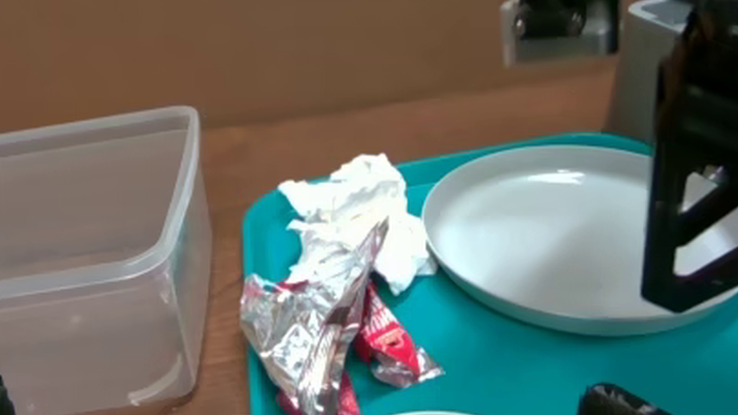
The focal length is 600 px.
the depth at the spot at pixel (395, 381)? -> It's about 0.300 m away.
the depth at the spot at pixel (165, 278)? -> It's about 0.254 m away.
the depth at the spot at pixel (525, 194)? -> It's about 0.433 m away.
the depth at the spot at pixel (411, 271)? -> It's about 0.354 m away.
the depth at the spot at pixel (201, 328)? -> It's about 0.338 m away.
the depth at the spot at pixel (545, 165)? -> It's about 0.450 m away.
